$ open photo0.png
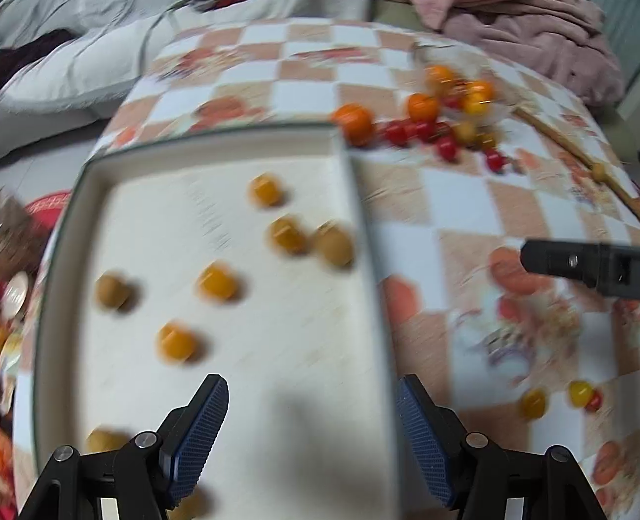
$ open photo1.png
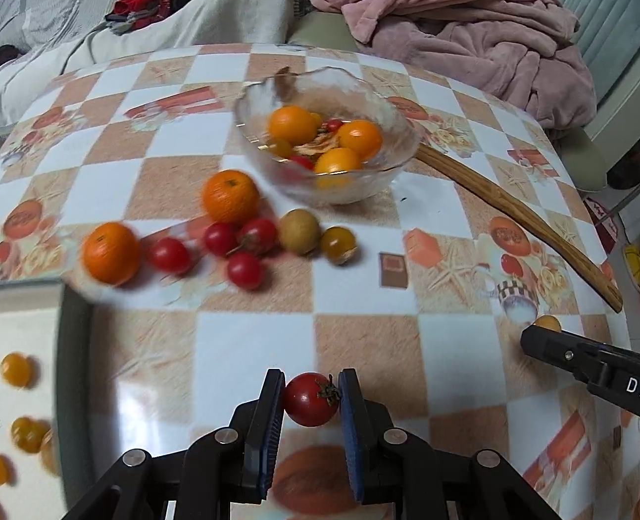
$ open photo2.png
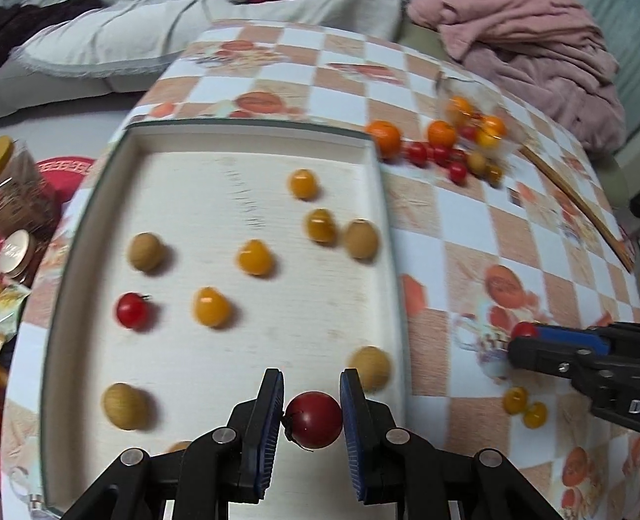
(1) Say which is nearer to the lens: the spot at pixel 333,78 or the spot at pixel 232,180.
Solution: the spot at pixel 232,180
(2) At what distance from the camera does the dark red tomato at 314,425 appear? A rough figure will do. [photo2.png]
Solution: 98 mm
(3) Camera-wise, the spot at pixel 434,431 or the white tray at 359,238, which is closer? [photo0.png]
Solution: the spot at pixel 434,431
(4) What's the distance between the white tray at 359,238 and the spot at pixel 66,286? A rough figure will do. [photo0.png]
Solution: 205 mm
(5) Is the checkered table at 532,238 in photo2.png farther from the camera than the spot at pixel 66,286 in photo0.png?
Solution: yep
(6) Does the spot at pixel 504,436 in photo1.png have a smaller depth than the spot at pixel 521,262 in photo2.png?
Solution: yep
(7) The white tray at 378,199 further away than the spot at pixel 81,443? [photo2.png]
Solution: yep
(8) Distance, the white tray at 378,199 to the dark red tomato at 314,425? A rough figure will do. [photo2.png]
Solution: 164 mm
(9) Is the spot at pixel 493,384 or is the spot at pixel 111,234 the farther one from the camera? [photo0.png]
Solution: the spot at pixel 111,234
